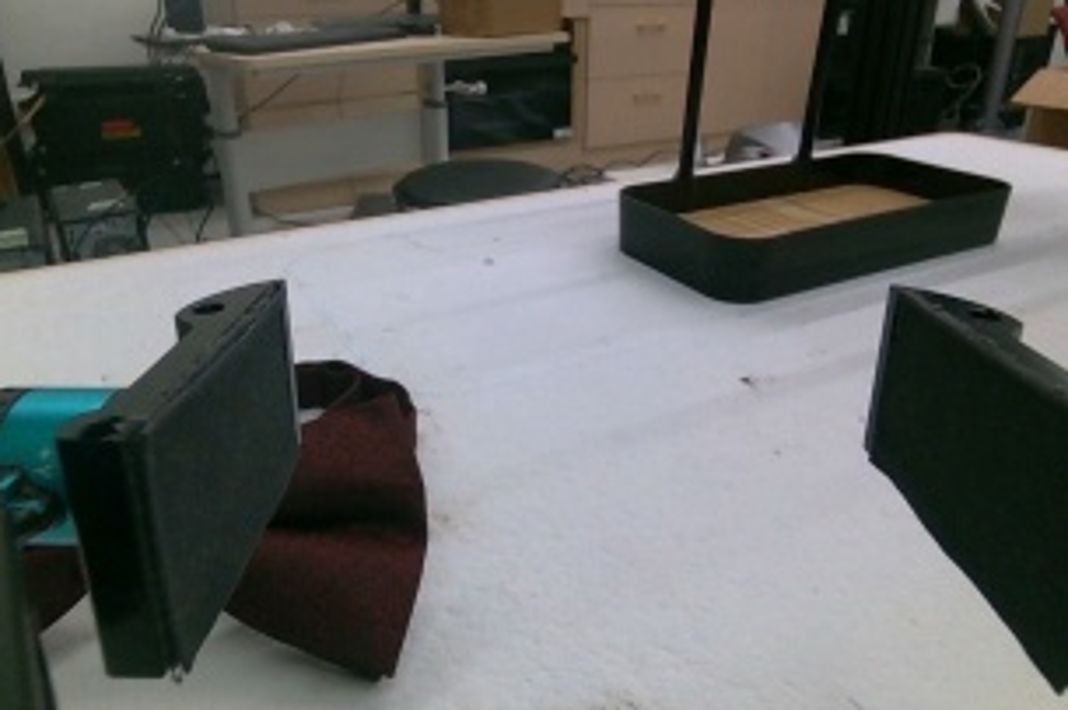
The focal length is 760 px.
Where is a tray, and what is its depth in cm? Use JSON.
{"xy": [838, 232], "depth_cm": 34.0}
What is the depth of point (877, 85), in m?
2.682
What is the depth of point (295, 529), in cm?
16.2
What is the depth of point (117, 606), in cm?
6.4
